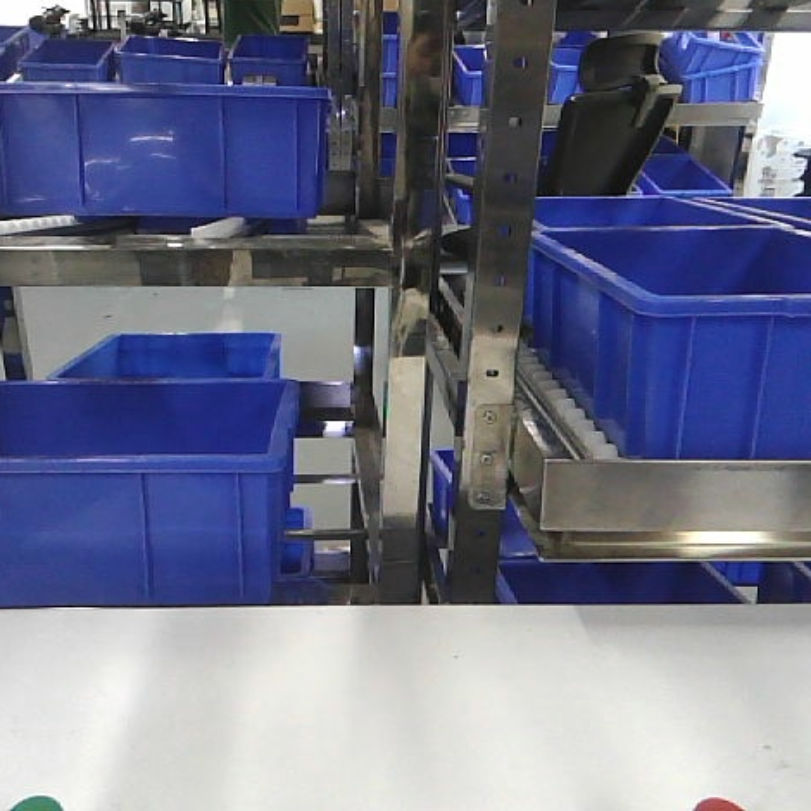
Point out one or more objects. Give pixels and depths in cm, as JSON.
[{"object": "blue bin behind", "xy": [164, 354], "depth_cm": 161.2}, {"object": "steel shelving rack", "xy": [565, 506], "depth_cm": 77.0}]
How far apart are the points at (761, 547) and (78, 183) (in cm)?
94.6
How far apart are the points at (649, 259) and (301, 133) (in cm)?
50.7
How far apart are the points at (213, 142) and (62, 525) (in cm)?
55.2
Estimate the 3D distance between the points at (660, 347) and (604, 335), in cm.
11.7
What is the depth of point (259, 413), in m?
1.20
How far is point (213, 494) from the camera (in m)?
0.88
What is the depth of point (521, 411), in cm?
87.7
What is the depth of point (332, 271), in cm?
78.6
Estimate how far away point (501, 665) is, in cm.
77.9
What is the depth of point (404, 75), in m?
0.71
